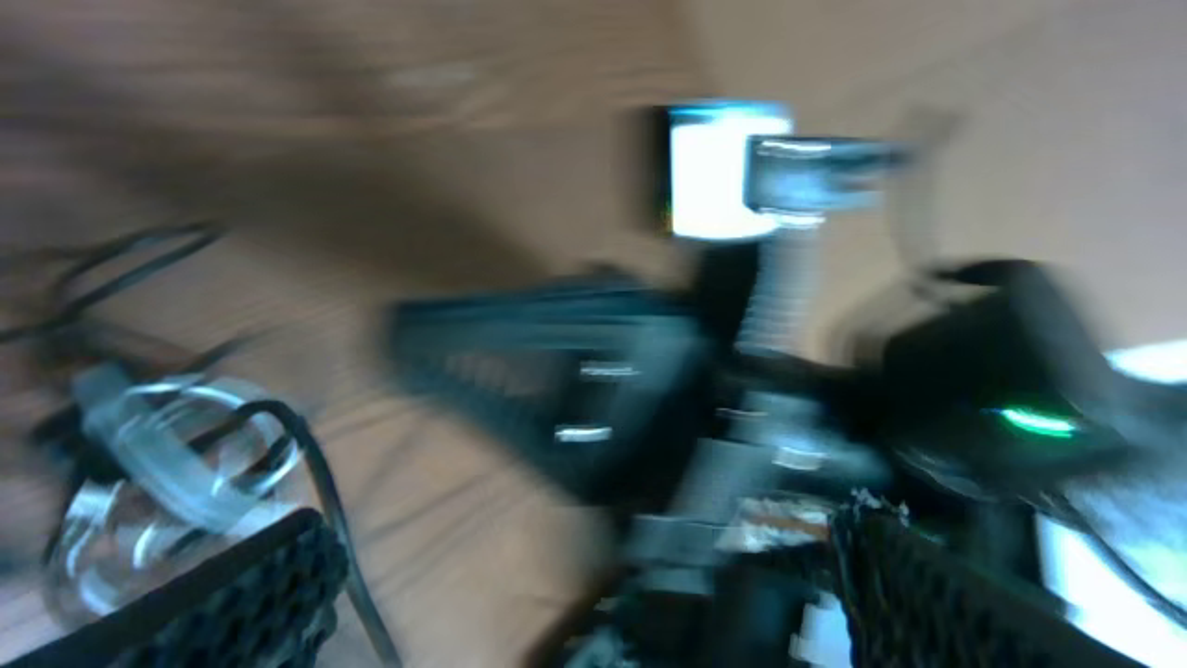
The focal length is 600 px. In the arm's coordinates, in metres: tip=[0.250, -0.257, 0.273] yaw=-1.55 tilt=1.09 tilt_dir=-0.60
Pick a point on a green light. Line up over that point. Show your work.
Green light: pixel (1045, 425)
Spot straight below the gripper: (136, 545)
Error right in the picture ≈ 0.133 m
Error up in the picture ≈ 0.033 m
Picture right, in the arm's axes = (cos(yaw), sin(yaw)) = (cos(-1.55), sin(-1.55)) = (0.021, -1.000)
Picture up, in the arm's axes = (-sin(yaw), cos(yaw)) = (1.000, 0.021)
Move = error right × picture right + error up × picture up = 0.133 × (0.021, -1.000) + 0.033 × (1.000, 0.021) = (0.036, -0.132) m
Goal = tip + move = (0.250, -0.257) + (0.036, -0.132) = (0.286, -0.389) m
Distance to move = √(0.036² + (-0.132)²) = 0.137 m
Already lined up (within 0.02 m)? 0.137 ≥ 0.02, so no
